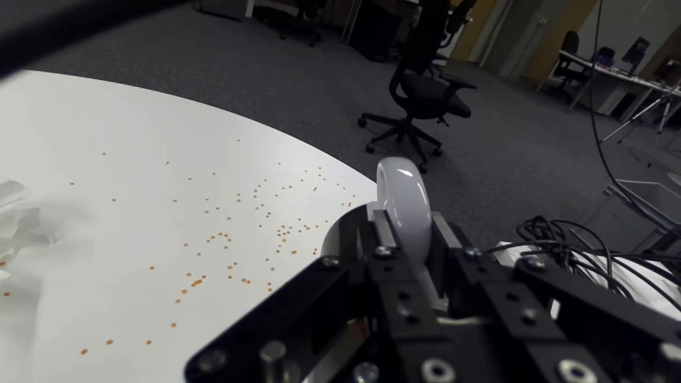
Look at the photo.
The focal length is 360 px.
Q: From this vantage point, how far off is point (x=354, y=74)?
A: 3.68m
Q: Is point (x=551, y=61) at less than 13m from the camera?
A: yes
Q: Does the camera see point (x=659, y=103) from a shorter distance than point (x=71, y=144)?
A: no
